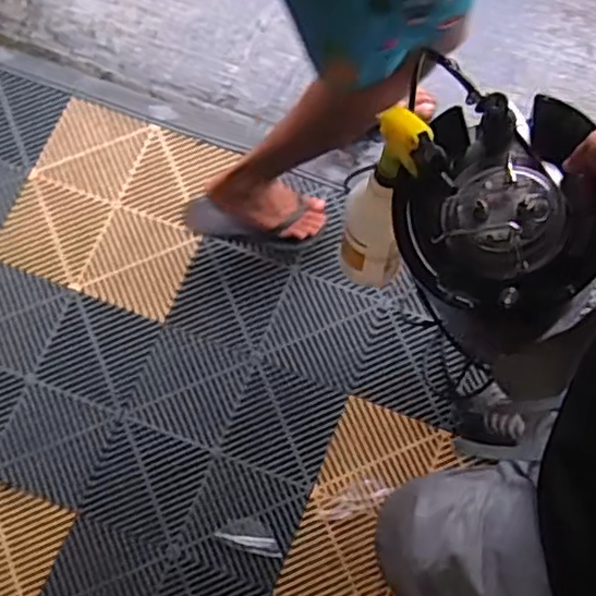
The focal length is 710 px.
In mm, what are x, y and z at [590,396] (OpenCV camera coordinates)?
(220, 74, 515)

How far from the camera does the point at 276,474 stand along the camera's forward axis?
50.49 inches

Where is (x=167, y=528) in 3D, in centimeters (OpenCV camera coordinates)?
(-23.5, 41.6, 126.0)

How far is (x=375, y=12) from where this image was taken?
826mm

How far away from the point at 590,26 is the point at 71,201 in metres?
1.19

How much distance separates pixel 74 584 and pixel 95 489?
0.17m

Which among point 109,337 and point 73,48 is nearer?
point 109,337

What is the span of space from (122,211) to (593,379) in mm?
1113

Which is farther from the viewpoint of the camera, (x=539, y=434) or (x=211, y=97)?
(x=211, y=97)

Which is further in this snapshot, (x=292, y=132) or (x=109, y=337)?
(x=109, y=337)

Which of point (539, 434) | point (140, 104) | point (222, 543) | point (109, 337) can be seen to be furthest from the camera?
point (140, 104)

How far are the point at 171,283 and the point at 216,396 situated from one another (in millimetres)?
240

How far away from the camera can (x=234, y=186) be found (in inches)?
49.97

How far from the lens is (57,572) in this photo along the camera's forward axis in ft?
4.12

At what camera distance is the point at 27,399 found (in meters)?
1.35

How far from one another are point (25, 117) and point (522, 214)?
47.11 inches

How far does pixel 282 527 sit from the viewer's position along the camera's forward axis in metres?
1.25

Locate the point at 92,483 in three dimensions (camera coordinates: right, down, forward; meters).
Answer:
(-0.376, 0.340, 1.296)

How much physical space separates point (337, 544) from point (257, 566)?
0.15 meters

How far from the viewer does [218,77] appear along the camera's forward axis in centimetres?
155.3

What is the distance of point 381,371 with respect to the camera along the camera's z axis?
132.8 centimetres

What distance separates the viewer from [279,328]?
1366 mm

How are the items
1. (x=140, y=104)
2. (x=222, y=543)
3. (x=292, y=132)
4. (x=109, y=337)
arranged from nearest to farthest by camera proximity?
(x=292, y=132) → (x=222, y=543) → (x=109, y=337) → (x=140, y=104)
